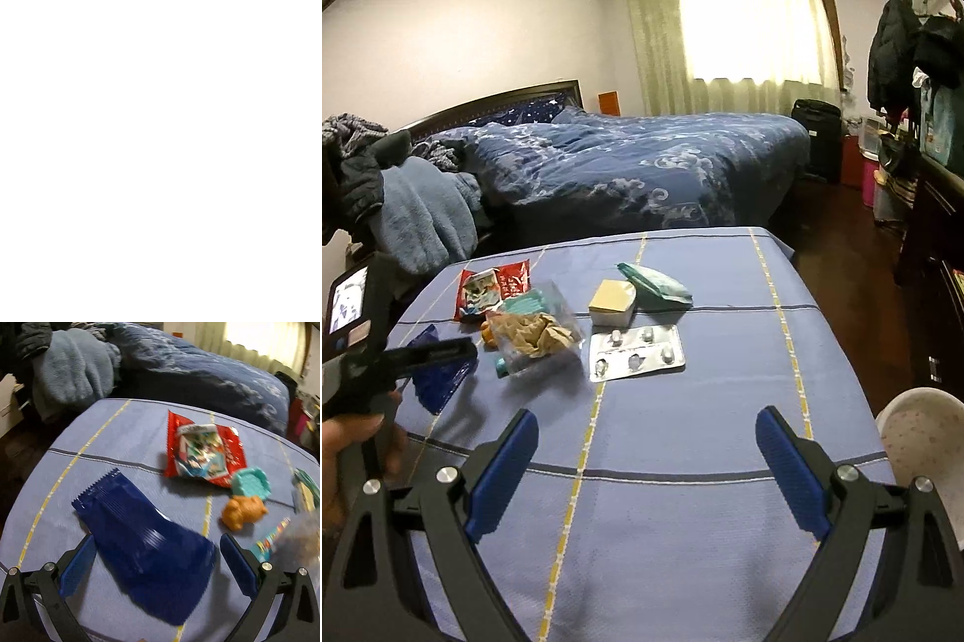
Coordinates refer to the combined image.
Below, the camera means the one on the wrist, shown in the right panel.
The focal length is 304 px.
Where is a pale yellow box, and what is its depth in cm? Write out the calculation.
Position in the image: (613, 302)
Endpoints: (588, 304), (635, 304)
Size in pixels = 635 - 588 = 47 px
True size ≈ 4.5 cm
Depth = focal length × true size / size in pixels = 304 × 4.5 / 47 = 29.1 cm
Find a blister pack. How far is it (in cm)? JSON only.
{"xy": [638, 353], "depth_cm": 26.0}
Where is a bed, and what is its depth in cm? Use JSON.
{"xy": [638, 164], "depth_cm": 55.5}
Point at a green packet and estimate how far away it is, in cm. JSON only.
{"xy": [655, 287], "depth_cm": 28.1}
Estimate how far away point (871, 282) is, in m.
1.082
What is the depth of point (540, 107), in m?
1.776
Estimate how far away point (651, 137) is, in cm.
70.9
